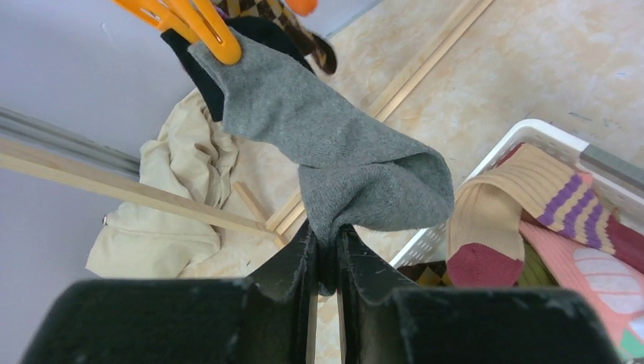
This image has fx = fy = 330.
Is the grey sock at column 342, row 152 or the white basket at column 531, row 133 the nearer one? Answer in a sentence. The grey sock is in front.
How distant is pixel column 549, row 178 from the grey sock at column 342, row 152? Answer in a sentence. It's about 10.5 in.
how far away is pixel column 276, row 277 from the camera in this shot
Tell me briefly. 3.2 in or so.
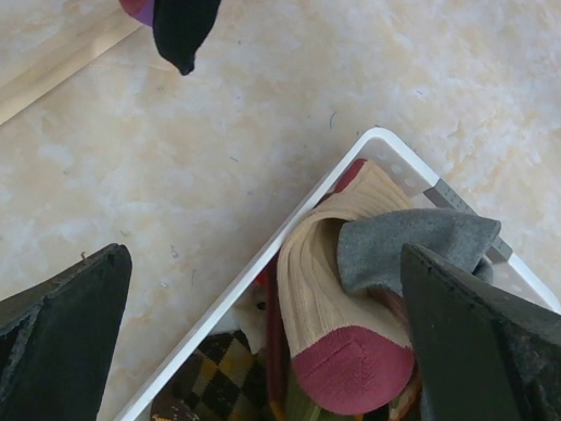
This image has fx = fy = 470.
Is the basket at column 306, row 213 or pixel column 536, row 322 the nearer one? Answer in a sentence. Pixel column 536, row 322 is in front.
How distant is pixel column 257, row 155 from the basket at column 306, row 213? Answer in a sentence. It's about 4.3 in.
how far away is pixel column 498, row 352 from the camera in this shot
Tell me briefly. 3.5 in or so.
